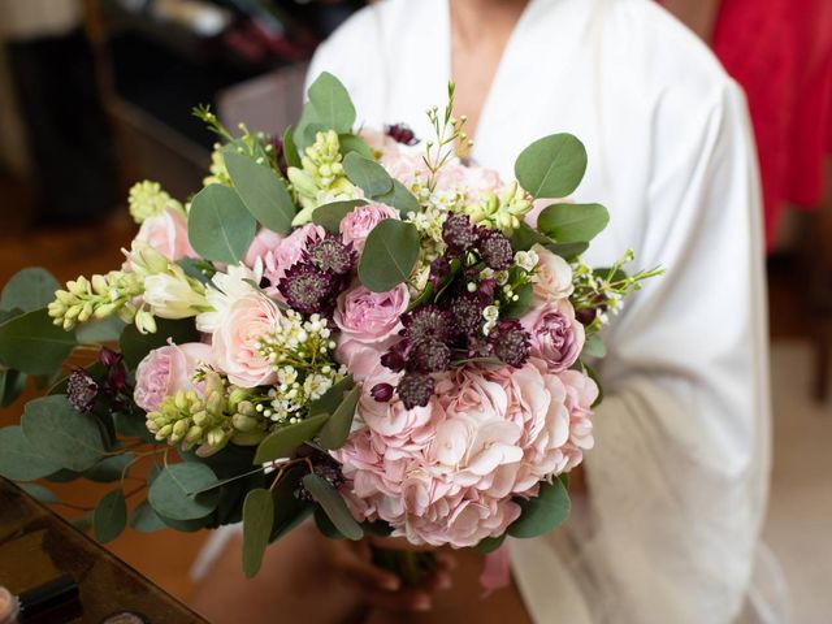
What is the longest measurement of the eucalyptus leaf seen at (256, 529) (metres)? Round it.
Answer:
0.05 m
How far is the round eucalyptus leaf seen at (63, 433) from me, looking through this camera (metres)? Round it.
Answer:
1.03 m
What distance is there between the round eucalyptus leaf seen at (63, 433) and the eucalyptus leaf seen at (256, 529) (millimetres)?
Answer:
140 mm
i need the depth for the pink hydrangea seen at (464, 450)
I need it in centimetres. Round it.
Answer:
98 cm
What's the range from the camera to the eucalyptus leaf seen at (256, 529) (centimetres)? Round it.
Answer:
98 cm
